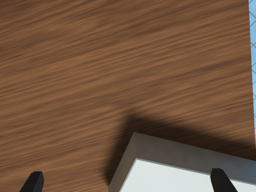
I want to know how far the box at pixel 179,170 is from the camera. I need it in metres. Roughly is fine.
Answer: 0.18 metres
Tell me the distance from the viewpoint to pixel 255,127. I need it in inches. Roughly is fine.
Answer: 8 inches
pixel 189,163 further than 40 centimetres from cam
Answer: no
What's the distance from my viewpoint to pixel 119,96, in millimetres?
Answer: 182 millimetres
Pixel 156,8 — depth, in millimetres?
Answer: 150 millimetres
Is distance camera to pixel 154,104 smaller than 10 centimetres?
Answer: no
